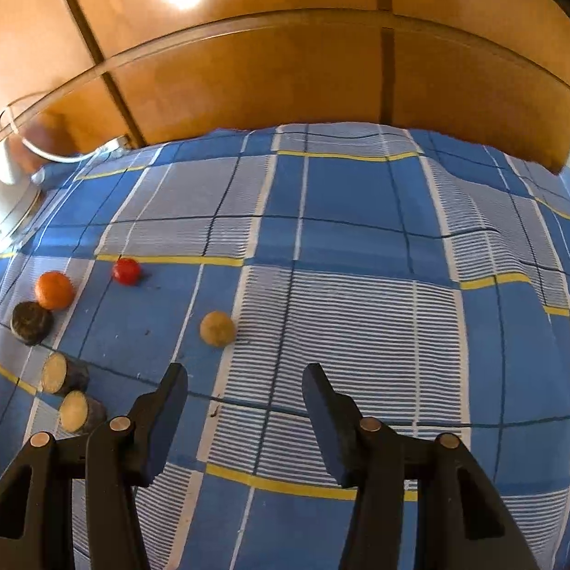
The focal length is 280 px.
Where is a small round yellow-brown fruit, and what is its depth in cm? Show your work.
Position in the image: (215, 328)
Endpoints: (207, 314), (227, 345)
Apparent size = sqrt((227 - 207)**2 + (345 - 314)**2) = 37 px
Physical size ~ 2.4 cm
Depth = focal length * physical size / apparent size = 280 * 2.4 / 37 = 18.2 cm
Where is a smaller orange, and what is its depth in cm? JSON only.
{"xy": [55, 291], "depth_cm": 22.8}
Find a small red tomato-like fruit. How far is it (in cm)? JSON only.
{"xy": [126, 270], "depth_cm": 23.2}
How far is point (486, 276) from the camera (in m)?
0.161
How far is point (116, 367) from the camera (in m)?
0.204
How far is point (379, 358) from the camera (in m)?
0.167
